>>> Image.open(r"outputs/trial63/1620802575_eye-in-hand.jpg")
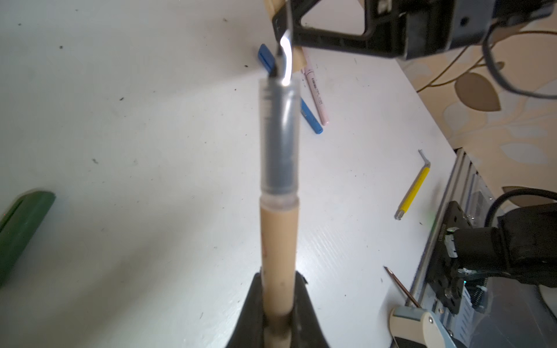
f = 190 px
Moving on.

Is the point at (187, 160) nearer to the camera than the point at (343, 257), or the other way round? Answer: point at (187, 160)
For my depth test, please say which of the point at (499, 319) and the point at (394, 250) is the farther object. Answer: point at (499, 319)
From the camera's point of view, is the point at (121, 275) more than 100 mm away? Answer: Yes
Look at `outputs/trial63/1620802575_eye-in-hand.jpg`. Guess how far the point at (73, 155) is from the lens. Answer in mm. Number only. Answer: 149
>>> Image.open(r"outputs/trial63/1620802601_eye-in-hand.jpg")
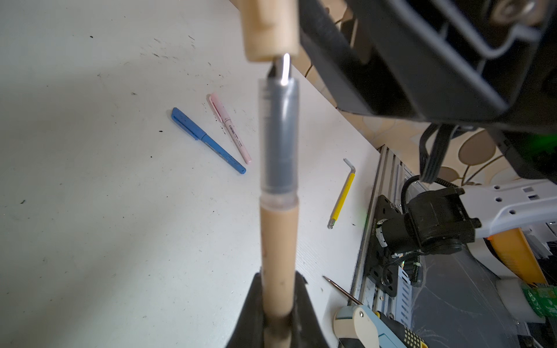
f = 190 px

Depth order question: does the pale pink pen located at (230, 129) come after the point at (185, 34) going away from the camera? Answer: No
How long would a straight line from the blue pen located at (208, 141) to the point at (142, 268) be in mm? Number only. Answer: 170
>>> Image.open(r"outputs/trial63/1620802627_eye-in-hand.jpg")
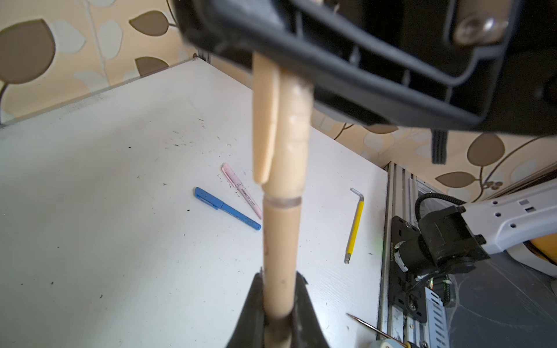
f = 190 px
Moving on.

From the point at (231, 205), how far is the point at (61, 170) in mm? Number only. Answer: 277
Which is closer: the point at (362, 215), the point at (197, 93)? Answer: point at (362, 215)
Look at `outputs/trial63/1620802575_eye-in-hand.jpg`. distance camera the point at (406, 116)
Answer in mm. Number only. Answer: 421
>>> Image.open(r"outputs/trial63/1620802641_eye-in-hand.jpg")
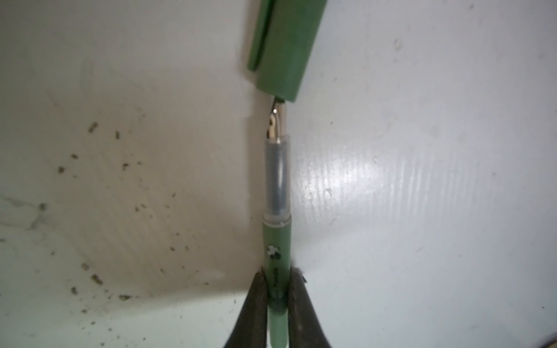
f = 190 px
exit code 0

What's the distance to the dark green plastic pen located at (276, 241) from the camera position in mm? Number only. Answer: 78
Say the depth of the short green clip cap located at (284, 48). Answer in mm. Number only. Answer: 54
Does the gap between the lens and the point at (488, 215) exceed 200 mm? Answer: No
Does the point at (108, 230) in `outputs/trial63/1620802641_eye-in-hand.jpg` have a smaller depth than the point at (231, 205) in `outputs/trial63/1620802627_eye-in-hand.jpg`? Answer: Yes
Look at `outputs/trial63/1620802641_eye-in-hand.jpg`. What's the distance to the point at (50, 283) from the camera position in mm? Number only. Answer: 79
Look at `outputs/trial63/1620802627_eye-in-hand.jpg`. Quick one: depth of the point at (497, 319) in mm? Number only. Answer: 397
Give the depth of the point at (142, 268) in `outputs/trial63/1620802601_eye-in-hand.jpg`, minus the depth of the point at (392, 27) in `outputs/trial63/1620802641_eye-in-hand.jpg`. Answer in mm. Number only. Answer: 139
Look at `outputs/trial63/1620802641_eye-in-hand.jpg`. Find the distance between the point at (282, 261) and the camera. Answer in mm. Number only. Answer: 81
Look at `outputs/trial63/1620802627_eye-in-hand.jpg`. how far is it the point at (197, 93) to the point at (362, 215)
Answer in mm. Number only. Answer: 521
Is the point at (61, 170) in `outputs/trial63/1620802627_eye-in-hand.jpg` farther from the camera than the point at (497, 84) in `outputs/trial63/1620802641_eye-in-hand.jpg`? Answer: Yes
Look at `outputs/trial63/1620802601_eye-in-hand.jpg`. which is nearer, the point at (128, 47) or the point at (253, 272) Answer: point at (253, 272)
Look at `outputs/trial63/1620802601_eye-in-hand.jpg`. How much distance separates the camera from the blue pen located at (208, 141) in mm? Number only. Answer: 297
